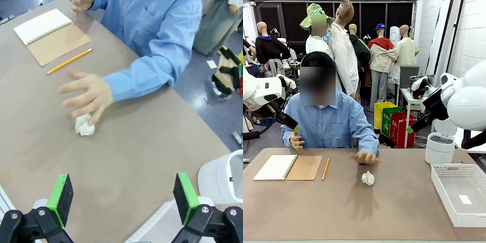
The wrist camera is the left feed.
What is the distance between the camera and the surface at (173, 38) in m? Tell me briefly.

The distance between the lens and the surface at (173, 38) is 0.501 metres.

Please report the distance between the lens and the surface at (39, 56). Use m. Tell me briefly.

The surface at (39, 56) sits 0.565 metres from the camera.

Taking 0.2 metres as the threshold, is the surface at (150, 94) beyond it from the camera? (yes/no)

Yes.

